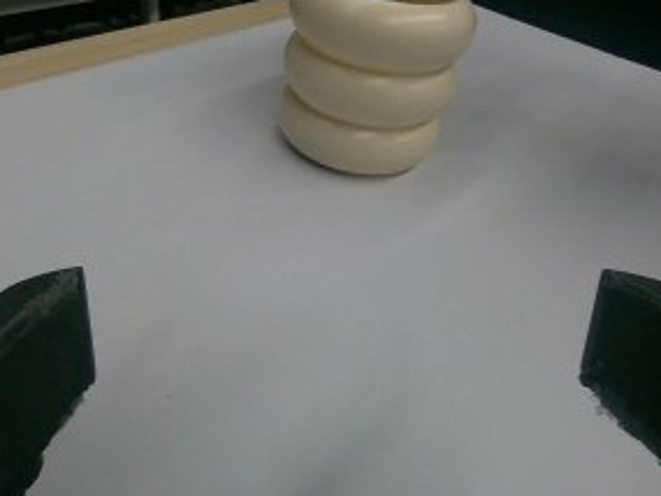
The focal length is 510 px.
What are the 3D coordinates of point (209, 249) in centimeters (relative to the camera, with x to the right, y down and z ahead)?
(-5.9, 0.1, 24.4)

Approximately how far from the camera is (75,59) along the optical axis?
0.41 meters

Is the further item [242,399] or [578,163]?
[578,163]

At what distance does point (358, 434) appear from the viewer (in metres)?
0.19

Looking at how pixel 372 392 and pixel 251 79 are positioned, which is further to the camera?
pixel 251 79

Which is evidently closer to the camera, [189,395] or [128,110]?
[189,395]

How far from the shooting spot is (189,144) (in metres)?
0.30

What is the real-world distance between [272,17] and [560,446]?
50.1 centimetres

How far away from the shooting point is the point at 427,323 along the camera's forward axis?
9.27 inches

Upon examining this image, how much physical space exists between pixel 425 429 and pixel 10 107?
303 mm

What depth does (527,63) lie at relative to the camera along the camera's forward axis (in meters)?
0.50

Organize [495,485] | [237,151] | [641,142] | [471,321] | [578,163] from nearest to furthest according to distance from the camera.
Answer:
[495,485]
[471,321]
[237,151]
[578,163]
[641,142]

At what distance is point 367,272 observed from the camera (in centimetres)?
25.2

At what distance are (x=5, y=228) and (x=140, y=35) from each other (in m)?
0.30

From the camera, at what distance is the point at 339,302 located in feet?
0.77

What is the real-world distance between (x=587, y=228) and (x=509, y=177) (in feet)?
0.19

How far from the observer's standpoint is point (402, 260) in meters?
0.26

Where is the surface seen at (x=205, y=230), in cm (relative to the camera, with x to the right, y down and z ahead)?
(-6.4, -0.9, 25.2)

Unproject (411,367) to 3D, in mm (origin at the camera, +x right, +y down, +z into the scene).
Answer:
(34, 51, 216)

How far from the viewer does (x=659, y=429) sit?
7.6 cm

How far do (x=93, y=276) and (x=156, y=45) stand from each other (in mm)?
312

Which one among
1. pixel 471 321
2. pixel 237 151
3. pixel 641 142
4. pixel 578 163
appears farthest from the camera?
pixel 641 142

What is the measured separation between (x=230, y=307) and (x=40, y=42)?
6.719 feet
